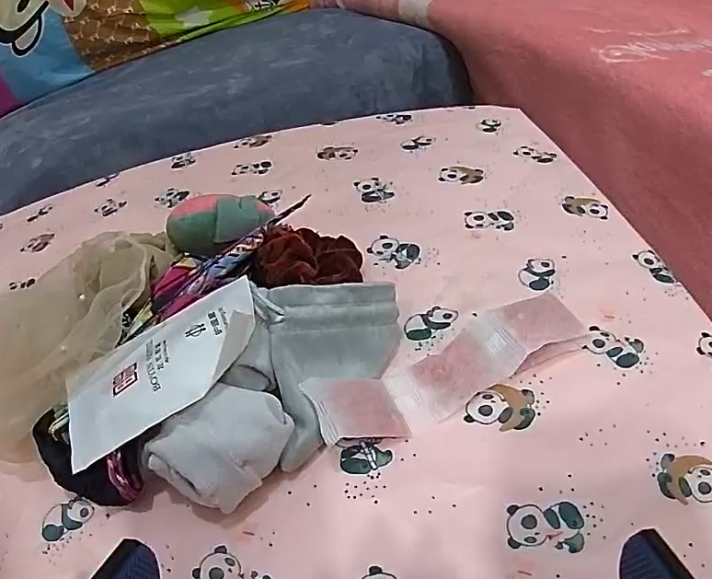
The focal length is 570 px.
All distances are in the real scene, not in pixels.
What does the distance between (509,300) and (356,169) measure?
197 millimetres

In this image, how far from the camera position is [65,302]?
0.280 m

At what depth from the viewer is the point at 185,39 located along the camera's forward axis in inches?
38.45

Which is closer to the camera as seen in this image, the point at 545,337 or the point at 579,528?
the point at 579,528

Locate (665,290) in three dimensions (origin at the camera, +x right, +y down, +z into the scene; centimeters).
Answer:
(19.4, -0.5, 32.0)

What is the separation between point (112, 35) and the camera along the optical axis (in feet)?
2.907

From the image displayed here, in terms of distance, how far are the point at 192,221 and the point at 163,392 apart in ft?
0.450

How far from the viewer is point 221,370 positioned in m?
0.245

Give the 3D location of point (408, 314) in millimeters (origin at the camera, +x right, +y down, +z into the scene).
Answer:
(31, 14, 333)

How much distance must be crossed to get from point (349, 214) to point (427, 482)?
228mm

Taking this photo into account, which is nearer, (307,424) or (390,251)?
(307,424)

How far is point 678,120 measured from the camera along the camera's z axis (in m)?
0.475

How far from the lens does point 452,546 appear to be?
22.0cm

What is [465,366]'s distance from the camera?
0.281m

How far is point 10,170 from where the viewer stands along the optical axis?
64.8 cm

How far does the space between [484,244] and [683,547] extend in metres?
0.231

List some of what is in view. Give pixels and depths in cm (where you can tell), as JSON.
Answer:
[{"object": "scrunchie", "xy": [311, 254]}, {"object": "white wrapper", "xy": [159, 374], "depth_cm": 24.6}]

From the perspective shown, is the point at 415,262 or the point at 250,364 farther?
the point at 415,262
